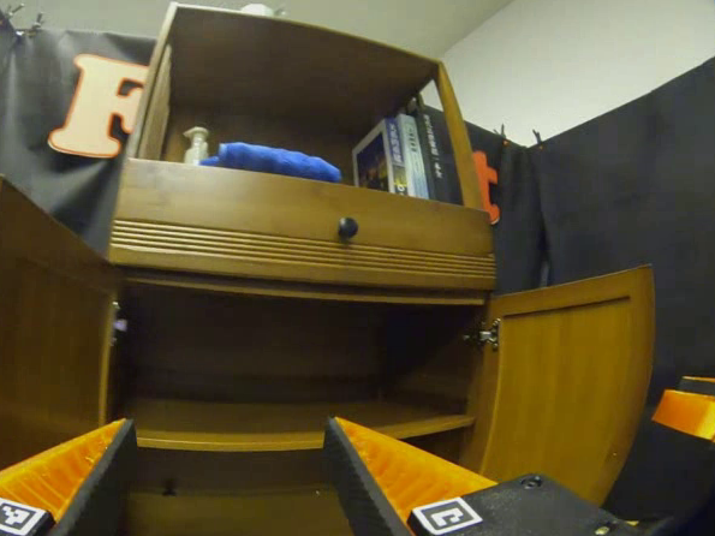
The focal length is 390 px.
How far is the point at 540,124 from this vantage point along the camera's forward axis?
144.1cm

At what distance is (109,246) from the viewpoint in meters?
0.336

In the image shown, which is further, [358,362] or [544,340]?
[358,362]

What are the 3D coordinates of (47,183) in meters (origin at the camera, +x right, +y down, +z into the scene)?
(-0.627, -0.201, 0.584)

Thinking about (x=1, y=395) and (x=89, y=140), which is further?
(x=89, y=140)

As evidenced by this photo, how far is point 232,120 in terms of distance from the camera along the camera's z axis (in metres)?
0.797

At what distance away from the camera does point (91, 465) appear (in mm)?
85

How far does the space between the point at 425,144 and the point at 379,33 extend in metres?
1.777

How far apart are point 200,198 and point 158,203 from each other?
49 millimetres

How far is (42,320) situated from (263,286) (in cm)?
25.8

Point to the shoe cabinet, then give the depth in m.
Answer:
(295, 337), 0.747 m

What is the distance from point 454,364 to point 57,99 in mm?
1045

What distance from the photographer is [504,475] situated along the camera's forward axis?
465 mm

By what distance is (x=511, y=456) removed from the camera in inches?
18.42

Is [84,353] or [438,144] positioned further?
[438,144]

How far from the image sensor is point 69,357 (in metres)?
0.219

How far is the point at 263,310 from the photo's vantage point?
72.3cm

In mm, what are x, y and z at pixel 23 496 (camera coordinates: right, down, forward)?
(-76, 72, 53)
